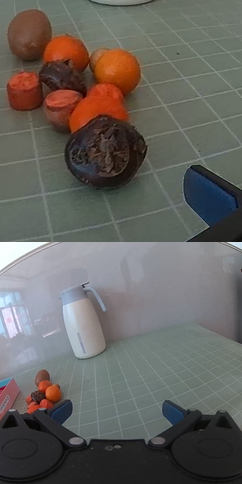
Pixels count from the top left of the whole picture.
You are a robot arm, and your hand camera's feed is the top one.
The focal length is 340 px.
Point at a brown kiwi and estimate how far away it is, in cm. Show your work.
Position in the image: (29, 35)
Edges: (16, 58), (40, 10)
Apparent size = √((40 - 16)² + (58 - 10)²) = 54 px
True size ≈ 5.6 cm
Depth = focal length · true size / apparent size = 340 · 5.6 / 54 = 35.3 cm
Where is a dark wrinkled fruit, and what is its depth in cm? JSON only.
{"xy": [105, 151], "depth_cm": 18.5}
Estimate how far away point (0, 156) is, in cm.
23.3
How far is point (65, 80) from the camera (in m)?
0.259
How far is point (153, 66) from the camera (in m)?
0.322
